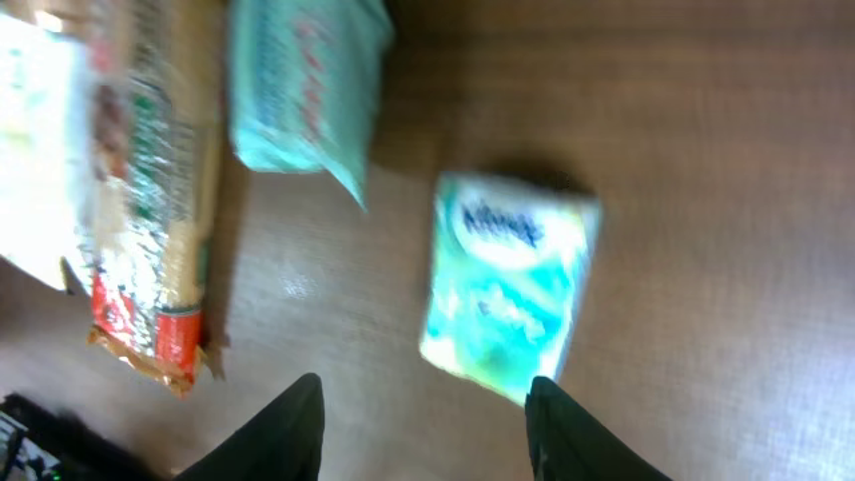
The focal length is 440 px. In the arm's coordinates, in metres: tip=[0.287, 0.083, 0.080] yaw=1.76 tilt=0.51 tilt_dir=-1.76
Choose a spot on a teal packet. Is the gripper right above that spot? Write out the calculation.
Teal packet: at (515, 235)
Where the gripper would land: (509, 299)
Gap right in the image ≈ 0.001 m
Gap up in the image ≈ 0.023 m
Image right, in the arm's axes = (cos(yaw), sin(yaw)) = (cos(1.76), sin(1.76)) = (-0.188, 0.982)
Image up, in the arm's axes = (-sin(yaw), cos(yaw)) = (-0.982, -0.188)
Move = gap right * image right + gap up * image up = 0.001 * (-0.188, 0.982) + 0.023 * (-0.982, -0.188) = (-0.023, -0.003) m
Goal = tip + move = (0.287, 0.083) + (-0.023, -0.003) = (0.264, 0.080) m
Distance to move = sqrt((-0.023)^2 + (-0.003)^2) = 0.023 m
Lined up (within 0.02 m)? 0.023 >= 0.02, so no
